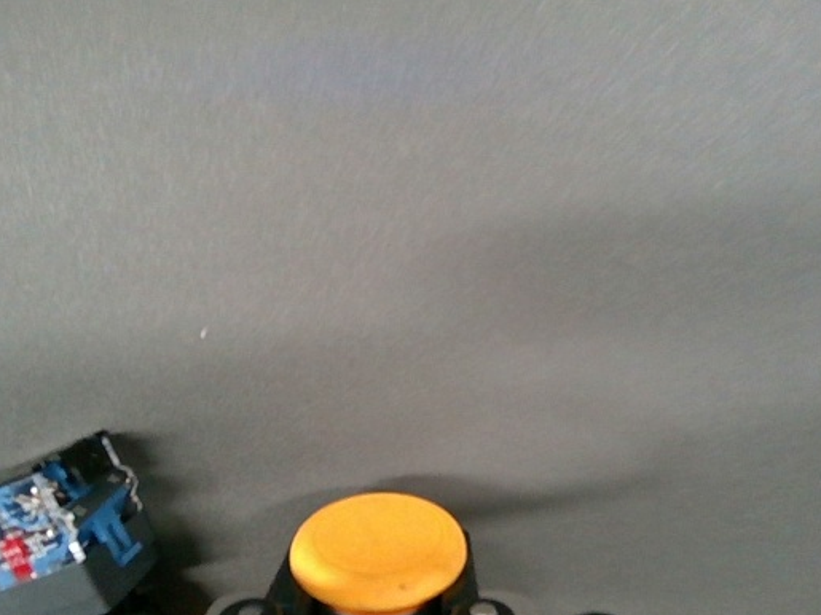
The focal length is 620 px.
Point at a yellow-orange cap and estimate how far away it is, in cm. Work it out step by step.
Pixel: (375, 553)
Opposite edges: (290, 554), (466, 554)
Apparent span = 466 − 290 = 176 px
True span ≈ 3.8 cm
Distance = focal length × true span / apparent span = 620 × 3.8 / 176 = 13.4 cm
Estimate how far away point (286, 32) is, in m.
0.141
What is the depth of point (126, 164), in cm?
14.9
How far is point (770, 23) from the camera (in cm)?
13.7
